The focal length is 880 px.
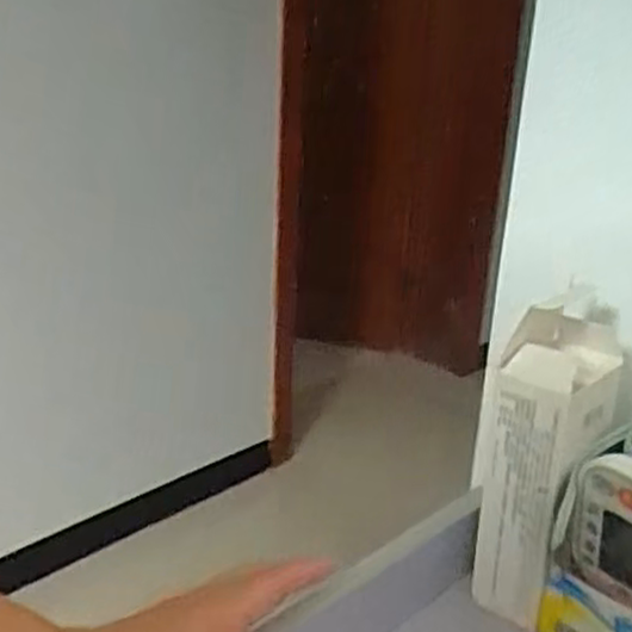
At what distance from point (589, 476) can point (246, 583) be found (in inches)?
7.30

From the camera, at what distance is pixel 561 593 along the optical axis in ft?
1.57

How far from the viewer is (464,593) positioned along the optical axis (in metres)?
0.54

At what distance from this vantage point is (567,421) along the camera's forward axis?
457mm

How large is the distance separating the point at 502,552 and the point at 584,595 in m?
0.05

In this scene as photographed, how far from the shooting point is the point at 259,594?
419 mm

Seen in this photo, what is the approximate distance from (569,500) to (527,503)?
0.87 inches

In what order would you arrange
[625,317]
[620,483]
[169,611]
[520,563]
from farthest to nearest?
1. [625,317]
2. [520,563]
3. [620,483]
4. [169,611]

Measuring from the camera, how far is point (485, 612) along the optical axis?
51.3cm

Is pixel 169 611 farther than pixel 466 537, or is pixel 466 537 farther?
pixel 466 537

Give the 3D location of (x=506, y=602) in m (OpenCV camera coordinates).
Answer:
(0.110, 0.166, 0.508)

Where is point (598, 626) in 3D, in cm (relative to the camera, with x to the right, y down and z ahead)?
(15.1, 16.6, 47.0)

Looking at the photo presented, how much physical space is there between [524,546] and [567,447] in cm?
6.7

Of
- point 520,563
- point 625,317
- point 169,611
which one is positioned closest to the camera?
point 169,611

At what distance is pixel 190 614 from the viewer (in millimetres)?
387

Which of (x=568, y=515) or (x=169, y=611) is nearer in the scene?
(x=169, y=611)

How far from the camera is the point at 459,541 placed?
0.54 metres

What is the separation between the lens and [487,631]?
1.660 ft

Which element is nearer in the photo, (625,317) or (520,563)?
(520,563)

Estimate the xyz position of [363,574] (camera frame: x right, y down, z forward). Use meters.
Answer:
(0.025, 0.139, 0.469)

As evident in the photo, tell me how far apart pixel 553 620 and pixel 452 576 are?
69 mm

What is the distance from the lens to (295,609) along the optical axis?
43.8cm
